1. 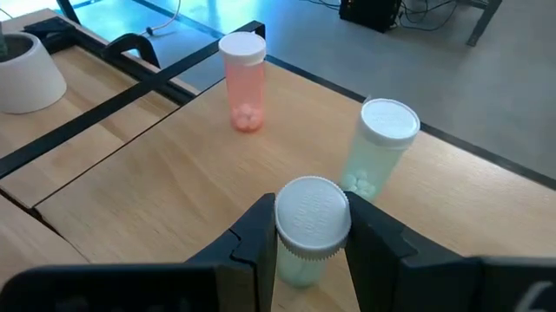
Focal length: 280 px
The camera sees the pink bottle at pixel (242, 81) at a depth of 16.5 centimetres.
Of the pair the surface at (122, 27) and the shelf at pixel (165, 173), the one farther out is the surface at (122, 27).
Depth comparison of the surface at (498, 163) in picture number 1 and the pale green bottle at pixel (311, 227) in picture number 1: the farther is the surface at (498, 163) in picture number 1.
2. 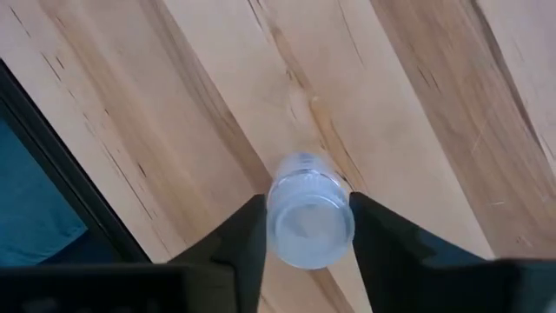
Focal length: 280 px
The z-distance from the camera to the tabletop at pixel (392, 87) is 14.4 centimetres.
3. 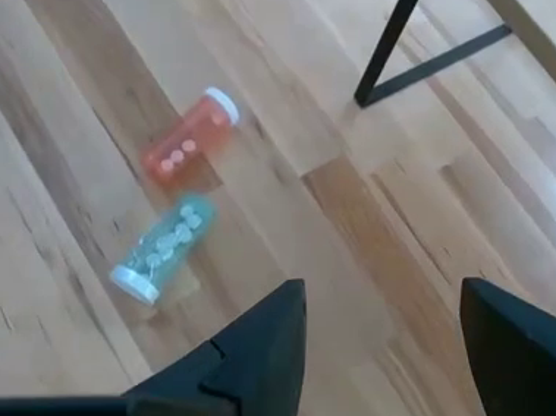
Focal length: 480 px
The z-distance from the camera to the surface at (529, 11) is 19.5 centimetres.
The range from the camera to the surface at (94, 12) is 34.0 centimetres.
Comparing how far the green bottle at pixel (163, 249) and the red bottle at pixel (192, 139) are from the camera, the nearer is the green bottle.
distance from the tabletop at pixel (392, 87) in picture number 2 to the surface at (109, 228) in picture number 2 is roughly 18.2 centimetres
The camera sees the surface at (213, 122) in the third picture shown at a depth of 31.6 centimetres.
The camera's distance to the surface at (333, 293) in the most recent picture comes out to 28.6 centimetres.
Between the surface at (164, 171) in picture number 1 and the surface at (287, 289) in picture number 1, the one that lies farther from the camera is the surface at (164, 171) in picture number 1.
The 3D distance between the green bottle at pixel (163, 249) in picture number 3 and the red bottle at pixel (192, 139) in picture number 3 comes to 7.9 centimetres.
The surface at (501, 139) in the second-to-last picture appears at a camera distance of 14.7 centimetres.
